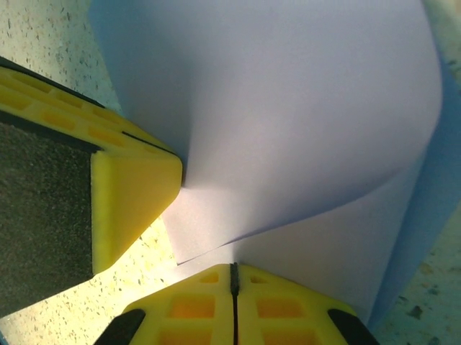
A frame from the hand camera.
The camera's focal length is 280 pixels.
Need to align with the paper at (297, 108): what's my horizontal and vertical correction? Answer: Right 1.6 centimeters, up 5.5 centimeters
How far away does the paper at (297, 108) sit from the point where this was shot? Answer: Around 7.4 centimeters
